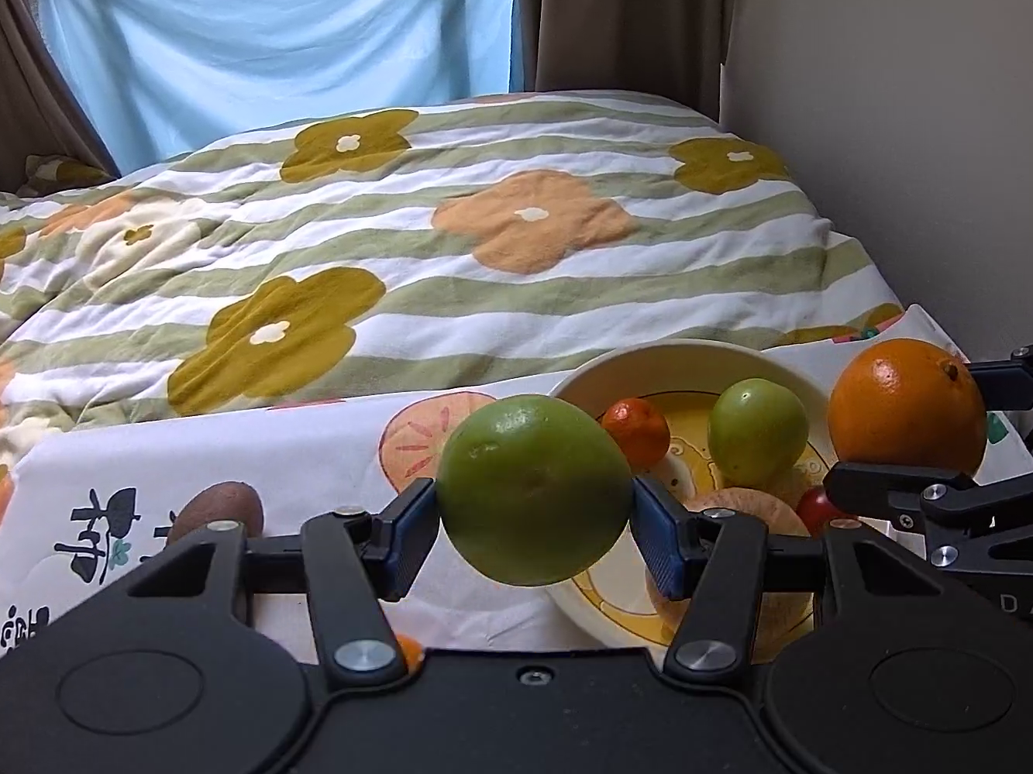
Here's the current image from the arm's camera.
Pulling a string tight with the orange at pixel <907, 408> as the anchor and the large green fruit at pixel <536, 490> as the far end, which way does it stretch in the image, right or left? left
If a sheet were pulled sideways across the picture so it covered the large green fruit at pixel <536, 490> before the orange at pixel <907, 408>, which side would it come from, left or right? left
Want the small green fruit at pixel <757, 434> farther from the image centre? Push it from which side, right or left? left
